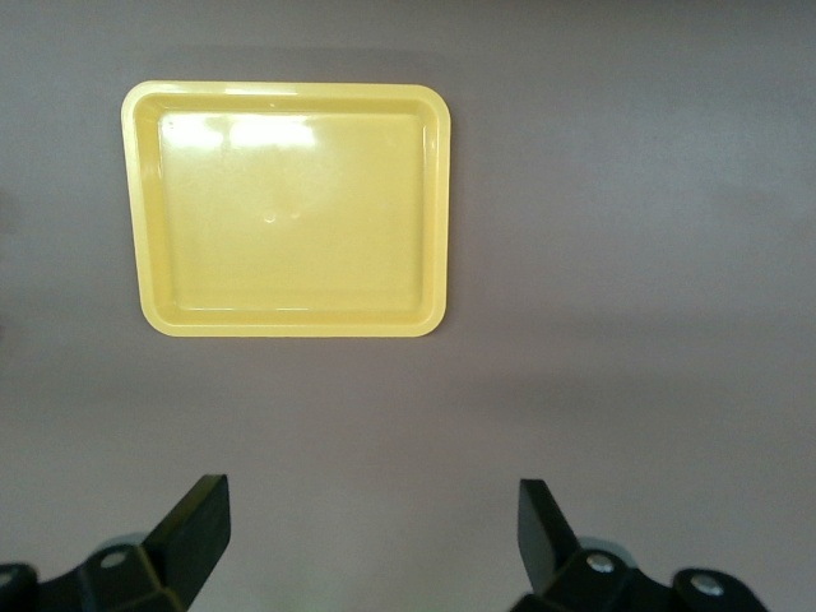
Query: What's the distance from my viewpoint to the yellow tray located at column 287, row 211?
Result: 54.9 cm.
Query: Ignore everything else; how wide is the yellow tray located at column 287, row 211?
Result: 33.6 cm.
